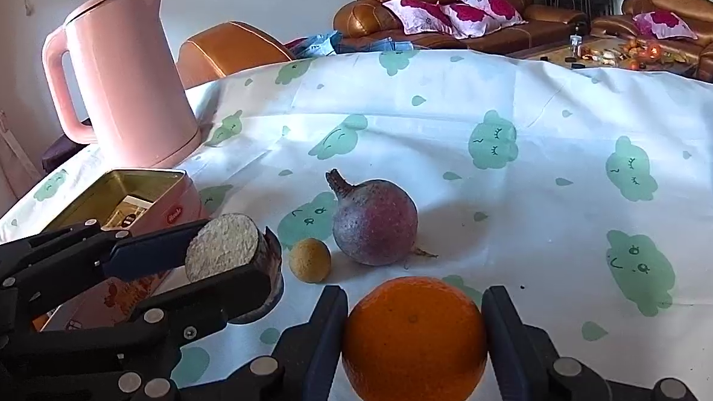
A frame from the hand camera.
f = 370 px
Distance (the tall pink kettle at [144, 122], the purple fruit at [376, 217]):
13.2 inches
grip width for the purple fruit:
1.8 inches
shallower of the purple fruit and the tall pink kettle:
the purple fruit
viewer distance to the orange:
3.8 inches
